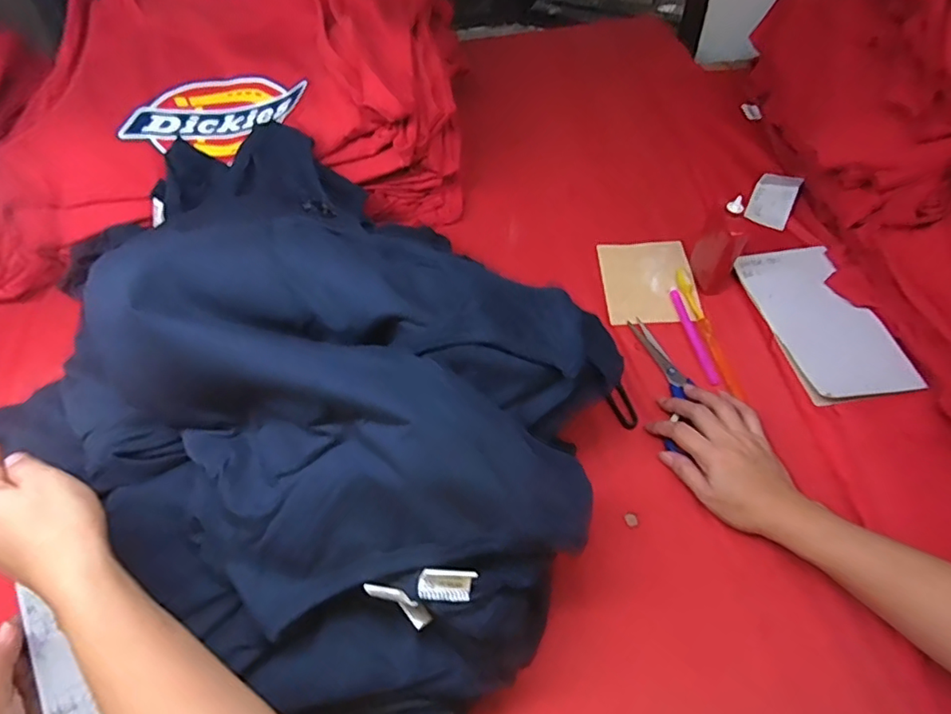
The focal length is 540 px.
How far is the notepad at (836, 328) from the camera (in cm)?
59.5
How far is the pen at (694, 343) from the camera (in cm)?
60.4
